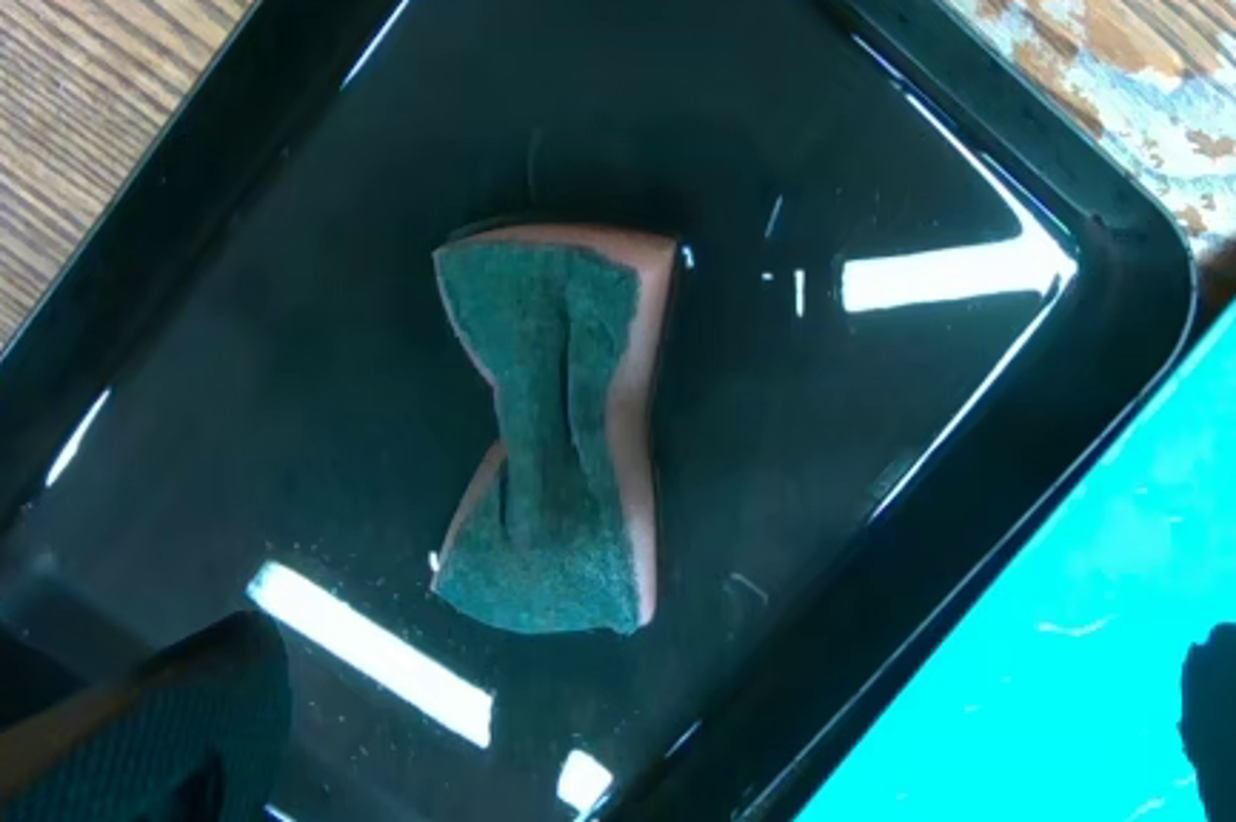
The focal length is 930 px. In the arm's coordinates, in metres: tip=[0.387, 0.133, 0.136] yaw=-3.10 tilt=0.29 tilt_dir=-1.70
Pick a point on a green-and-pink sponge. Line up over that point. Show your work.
Green-and-pink sponge: pixel (560, 426)
Going straight down, the gripper lands at: (708, 378)
Gap right in the picture ≈ -0.033 m
Gap up in the picture ≈ -0.006 m
Picture right, in the arm's axes = (cos(yaw), sin(yaw)) = (cos(-3.10), sin(-3.10)) = (-0.999, -0.042)
Picture up, in the arm's axes = (-sin(yaw), cos(yaw)) = (0.042, -0.999)
Move = gap right * picture right + gap up * picture up = -0.033 * (-0.999, -0.042) + (-0.006) * (0.042, -0.999) = (0.033, 0.007) m
New position = tip + move = (0.387, 0.133) + (0.033, 0.007) = (0.420, 0.140) m
Distance to move = sqrt(0.033^2 + 0.007^2) = 0.034 m
Lined up before moving (within 0.02 m)? 0.034 >= 0.02, so no
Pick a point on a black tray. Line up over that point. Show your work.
Black tray: pixel (252, 192)
Going straight down, the gripper lands at: (708, 378)
Gap right in the picture ≈ -0.108 m
Gap up in the picture ≈ 0.046 m
Picture right, in the arm's axes = (cos(yaw), sin(yaw)) = (cos(-3.10), sin(-3.10)) = (-0.999, -0.042)
Picture up, in the arm's axes = (-sin(yaw), cos(yaw)) = (0.042, -0.999)
Move = gap right * picture right + gap up * picture up = -0.108 * (-0.999, -0.042) + 0.046 * (0.042, -0.999) = (0.110, -0.041) m
New position = tip + move = (0.387, 0.133) + (0.110, -0.041) = (0.497, 0.092) m
Distance to move = sqrt(0.110^2 + (-0.041)^2) = 0.117 m
Lined up before moving (within 0.02 m)? 0.117 >= 0.02, so no
